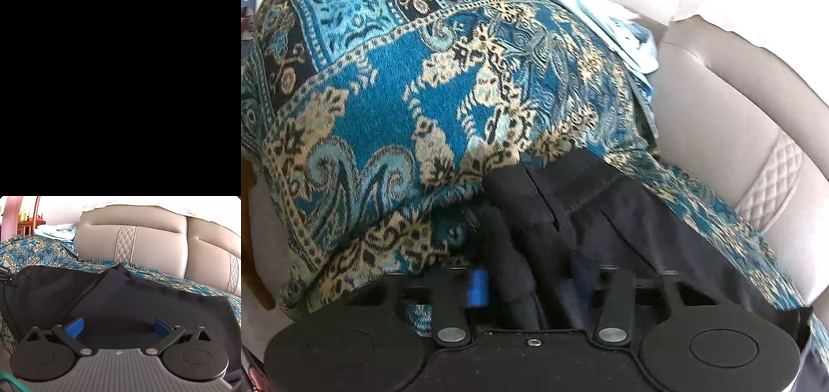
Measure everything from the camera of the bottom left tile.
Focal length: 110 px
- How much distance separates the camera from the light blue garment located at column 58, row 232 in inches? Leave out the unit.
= 22.0
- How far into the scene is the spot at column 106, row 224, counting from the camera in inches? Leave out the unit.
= 22.6
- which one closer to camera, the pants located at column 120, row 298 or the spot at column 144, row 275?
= pants located at column 120, row 298
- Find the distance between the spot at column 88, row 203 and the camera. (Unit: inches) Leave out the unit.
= 22.6
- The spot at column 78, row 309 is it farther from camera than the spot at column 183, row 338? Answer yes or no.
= Yes.
